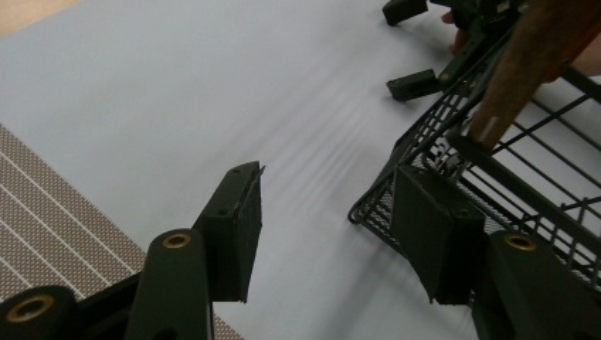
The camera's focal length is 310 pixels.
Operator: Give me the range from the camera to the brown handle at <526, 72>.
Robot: 7.2 centimetres
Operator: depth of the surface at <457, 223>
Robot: 7.0 centimetres
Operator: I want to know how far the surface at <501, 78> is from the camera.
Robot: 7.9 centimetres
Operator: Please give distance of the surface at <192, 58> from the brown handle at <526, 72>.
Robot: 23.9 centimetres
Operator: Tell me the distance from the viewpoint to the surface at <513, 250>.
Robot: 6.4 centimetres
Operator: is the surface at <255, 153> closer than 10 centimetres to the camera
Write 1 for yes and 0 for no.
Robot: 0
